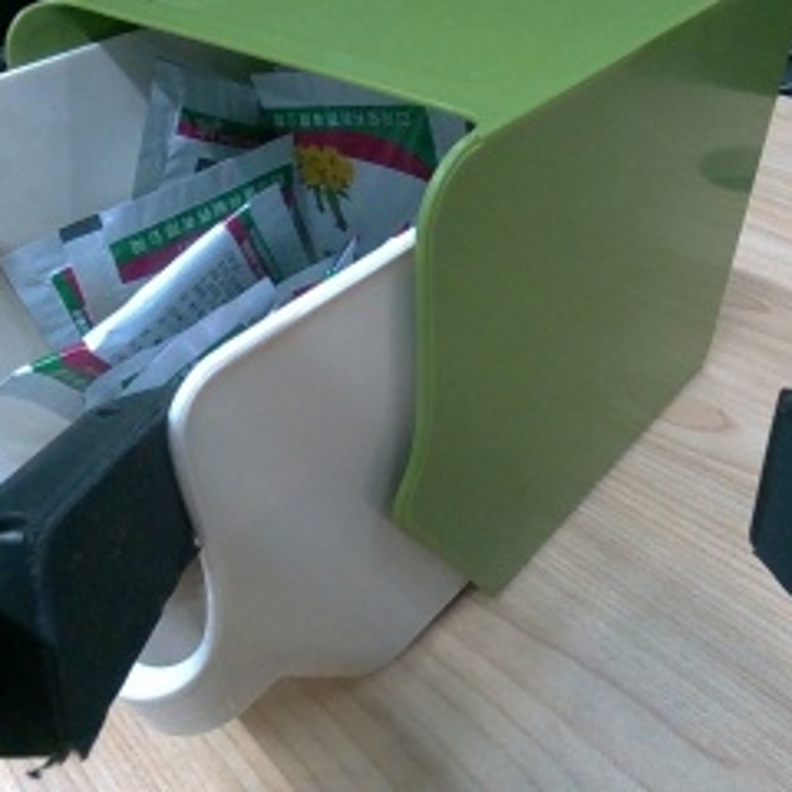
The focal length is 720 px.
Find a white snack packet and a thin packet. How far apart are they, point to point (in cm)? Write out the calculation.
White snack packet: at (80, 272), depth ≈ 18.4 cm
Thin packet: at (206, 123), depth ≈ 19.3 cm
Gap across the image ≈ 5.1 cm
Depth gap = 19.3 - 18.4 = 0.9 cm
Total distance = √(gap across the image² + depth gap²) = √(5.1² + 0.9²) = 5.2 cm
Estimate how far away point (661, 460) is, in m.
0.22
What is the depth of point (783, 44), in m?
0.17
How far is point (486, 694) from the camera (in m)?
0.17
